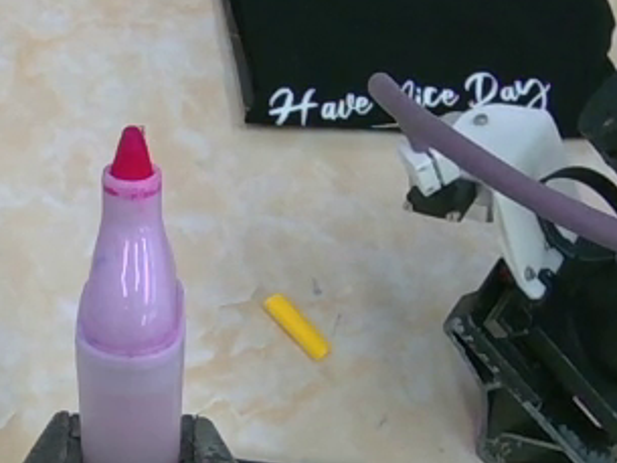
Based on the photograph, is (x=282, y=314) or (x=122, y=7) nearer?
(x=282, y=314)

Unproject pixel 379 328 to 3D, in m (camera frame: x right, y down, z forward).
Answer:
(0.037, 0.054, 0.491)

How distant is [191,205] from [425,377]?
0.520 ft

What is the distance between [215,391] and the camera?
0.438 m

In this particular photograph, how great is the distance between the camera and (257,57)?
53.8 cm

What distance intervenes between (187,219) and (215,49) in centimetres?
13.0

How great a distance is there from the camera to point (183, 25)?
565 mm

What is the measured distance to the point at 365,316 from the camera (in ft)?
1.611

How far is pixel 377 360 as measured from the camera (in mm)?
479

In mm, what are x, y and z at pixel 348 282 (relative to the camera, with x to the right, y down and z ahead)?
(21, 29, 500)

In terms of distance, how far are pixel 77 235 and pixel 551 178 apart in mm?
234

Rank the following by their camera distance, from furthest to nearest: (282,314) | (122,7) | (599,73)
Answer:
(599,73) → (122,7) → (282,314)

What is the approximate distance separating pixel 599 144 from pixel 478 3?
32.8 cm

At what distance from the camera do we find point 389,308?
1.639ft

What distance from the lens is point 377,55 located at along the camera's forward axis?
564mm

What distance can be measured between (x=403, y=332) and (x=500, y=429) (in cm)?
8.1

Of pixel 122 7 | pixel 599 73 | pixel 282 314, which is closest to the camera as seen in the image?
pixel 282 314

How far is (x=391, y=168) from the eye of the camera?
0.554m

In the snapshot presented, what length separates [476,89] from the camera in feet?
1.883

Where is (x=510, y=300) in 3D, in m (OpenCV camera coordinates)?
(0.080, 0.029, 0.377)

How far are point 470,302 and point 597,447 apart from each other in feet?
0.281
